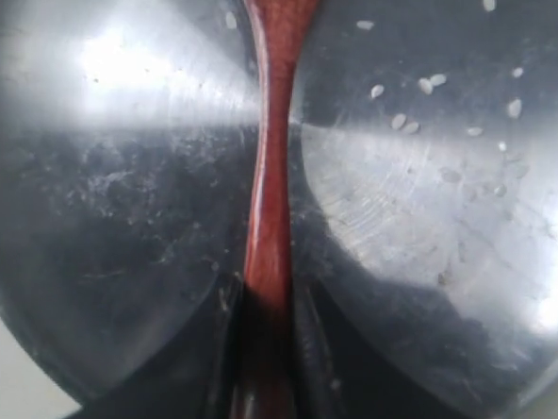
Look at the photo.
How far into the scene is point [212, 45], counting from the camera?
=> Approximately 13.9 cm
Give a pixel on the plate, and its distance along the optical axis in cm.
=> [112, 213], 14.1 cm
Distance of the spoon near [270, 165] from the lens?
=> Approximately 11.4 cm
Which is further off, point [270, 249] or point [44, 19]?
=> Point [44, 19]
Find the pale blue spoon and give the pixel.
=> I'd need a view that shows the pale blue spoon, and this one doesn't.
